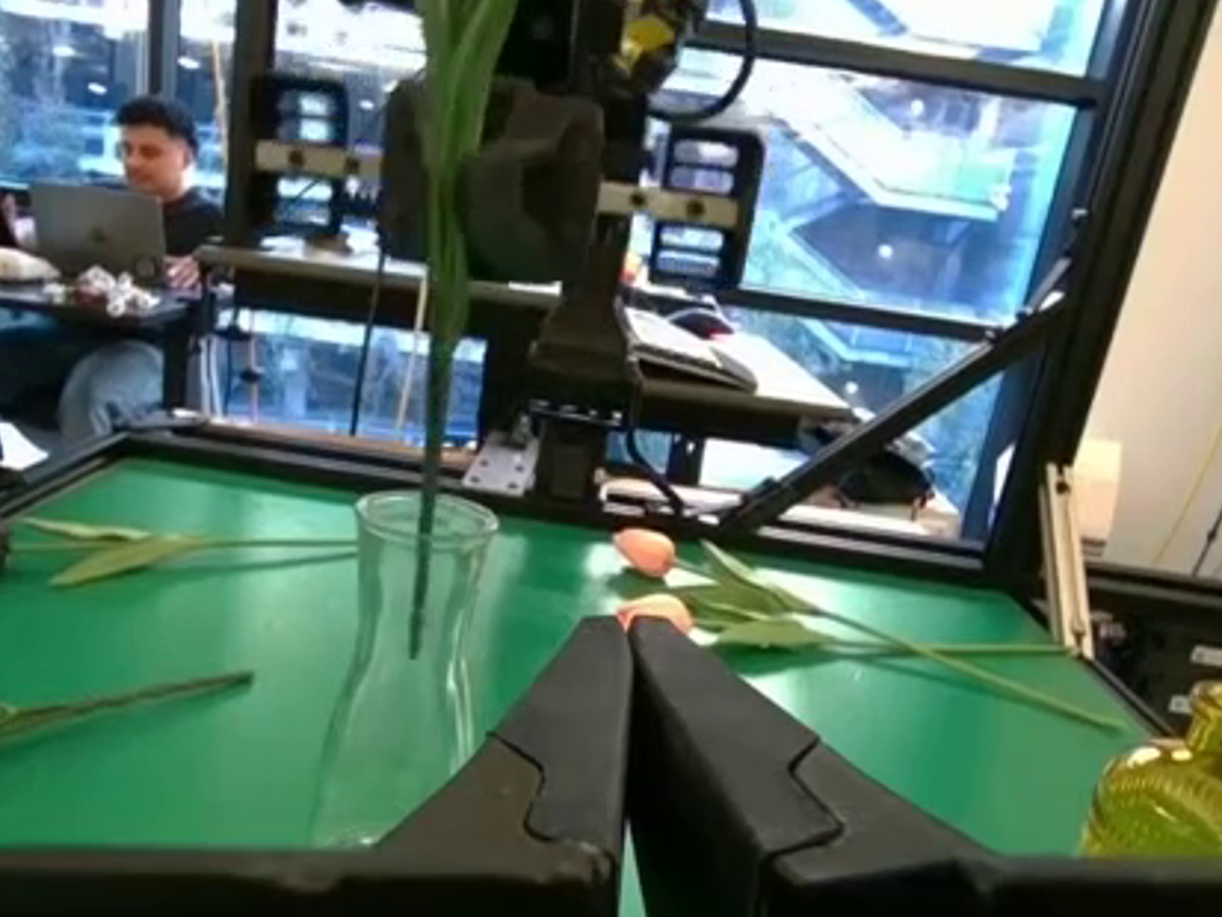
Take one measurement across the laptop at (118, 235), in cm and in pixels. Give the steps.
True span ≈ 30.1 cm
Opposite edges: (36, 227), (165, 240)
Span in pixels = √((165 - 36)² + (240 - 227)²) = 130 px
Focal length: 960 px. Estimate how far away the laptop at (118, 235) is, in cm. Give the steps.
Distance from the camera = focal length × true span / span in pixels = 960 × 30.1 / 130 = 222.3 cm
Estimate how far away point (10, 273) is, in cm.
213.4
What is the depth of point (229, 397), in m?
2.717
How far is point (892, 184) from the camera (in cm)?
341.1
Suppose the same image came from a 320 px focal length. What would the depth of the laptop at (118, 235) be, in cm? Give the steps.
Distance from the camera = focal length × true span / span in pixels = 320 × 30.1 / 130 = 74.1 cm
